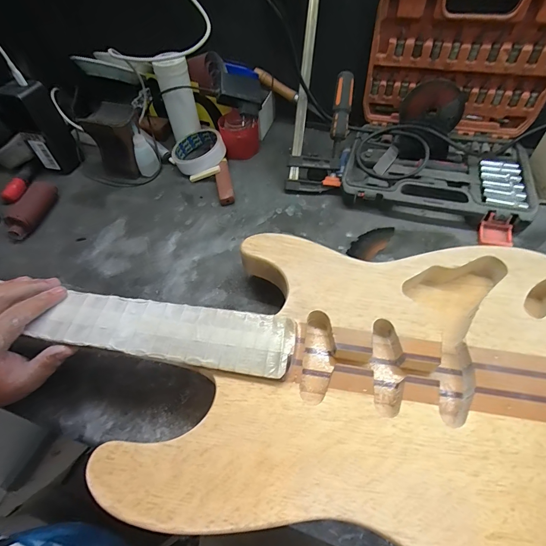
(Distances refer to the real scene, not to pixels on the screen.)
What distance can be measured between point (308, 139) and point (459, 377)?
1.443 feet

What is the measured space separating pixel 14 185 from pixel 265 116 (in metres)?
0.418

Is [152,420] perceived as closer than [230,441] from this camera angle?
No

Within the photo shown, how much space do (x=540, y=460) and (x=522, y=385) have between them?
2.20 inches

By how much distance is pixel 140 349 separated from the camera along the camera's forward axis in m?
0.286

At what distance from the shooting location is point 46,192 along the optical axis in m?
0.513

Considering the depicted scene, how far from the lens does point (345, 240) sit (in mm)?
435

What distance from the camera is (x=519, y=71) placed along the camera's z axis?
445mm

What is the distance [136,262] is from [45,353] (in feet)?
0.550

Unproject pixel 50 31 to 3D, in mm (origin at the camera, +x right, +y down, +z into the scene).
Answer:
(-420, -455, 613)

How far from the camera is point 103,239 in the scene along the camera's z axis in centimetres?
45.9

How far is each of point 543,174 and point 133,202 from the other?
0.595m

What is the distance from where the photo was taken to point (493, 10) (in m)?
0.408

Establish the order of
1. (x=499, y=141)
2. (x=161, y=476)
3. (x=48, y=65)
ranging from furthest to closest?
1. (x=48, y=65)
2. (x=499, y=141)
3. (x=161, y=476)

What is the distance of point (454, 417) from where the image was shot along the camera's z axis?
27.7cm

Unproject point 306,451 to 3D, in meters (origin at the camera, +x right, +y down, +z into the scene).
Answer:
(0.025, 0.133, 0.245)

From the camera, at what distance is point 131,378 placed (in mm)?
333

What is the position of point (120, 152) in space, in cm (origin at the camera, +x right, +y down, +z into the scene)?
(-23.2, -18.4, 49.5)

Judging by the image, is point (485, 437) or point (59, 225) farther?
point (59, 225)

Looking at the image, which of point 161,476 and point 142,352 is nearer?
point 161,476

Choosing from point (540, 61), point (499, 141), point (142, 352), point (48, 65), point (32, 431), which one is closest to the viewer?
point (142, 352)

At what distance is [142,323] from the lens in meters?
0.300

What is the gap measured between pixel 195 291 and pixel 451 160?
0.411m
